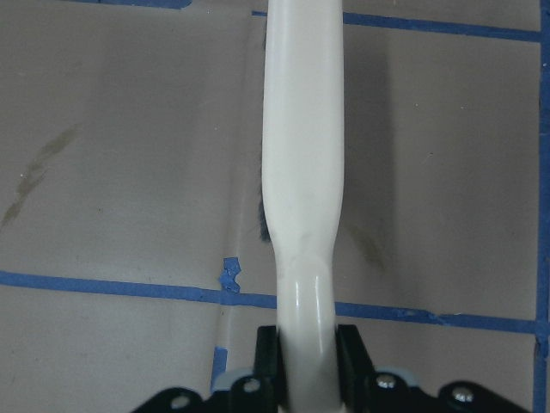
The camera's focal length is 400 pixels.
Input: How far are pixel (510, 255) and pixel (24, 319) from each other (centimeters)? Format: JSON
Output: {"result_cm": 38.0}
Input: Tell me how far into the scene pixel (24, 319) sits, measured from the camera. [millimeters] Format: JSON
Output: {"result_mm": 305}
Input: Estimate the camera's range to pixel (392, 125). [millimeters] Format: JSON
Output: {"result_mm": 325}
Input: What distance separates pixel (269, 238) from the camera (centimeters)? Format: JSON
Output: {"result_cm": 31.4}
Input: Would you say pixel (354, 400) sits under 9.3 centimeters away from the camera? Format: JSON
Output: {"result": false}
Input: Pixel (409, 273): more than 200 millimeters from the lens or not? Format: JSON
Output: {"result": true}
